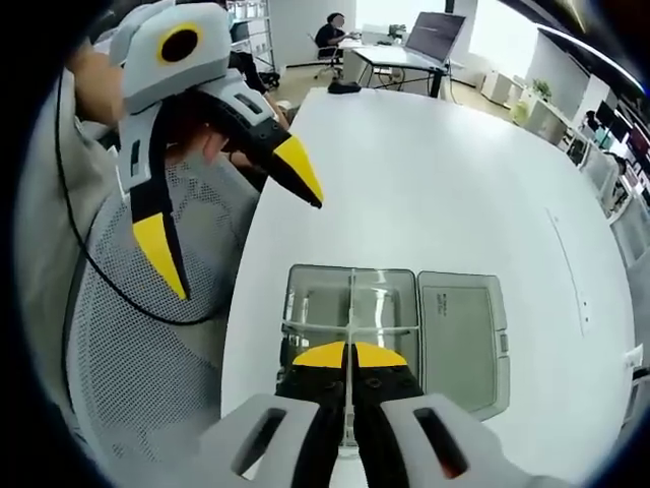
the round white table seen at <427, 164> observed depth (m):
0.342
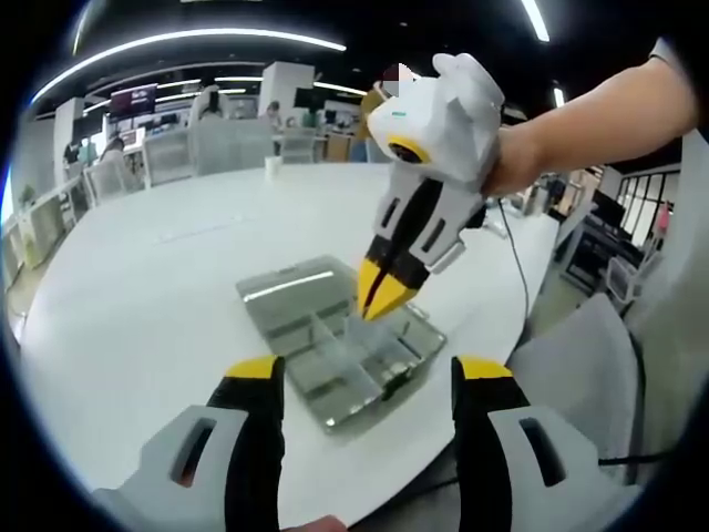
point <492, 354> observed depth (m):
0.284
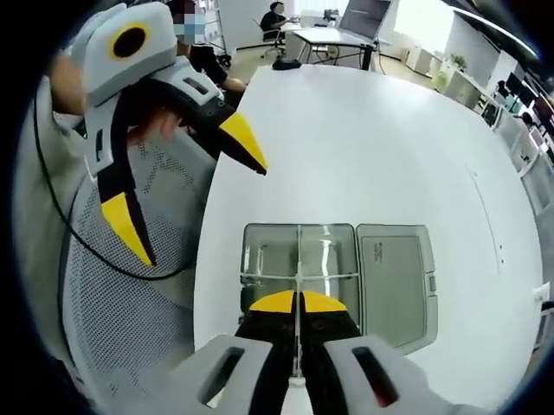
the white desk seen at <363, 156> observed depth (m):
0.288
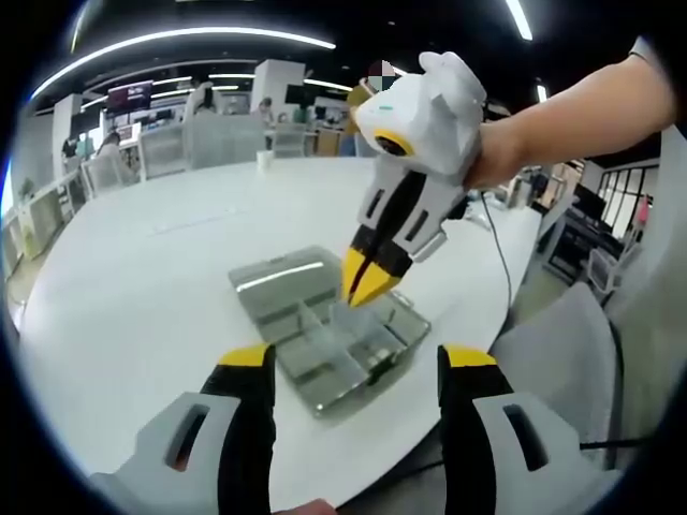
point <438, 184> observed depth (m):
0.155
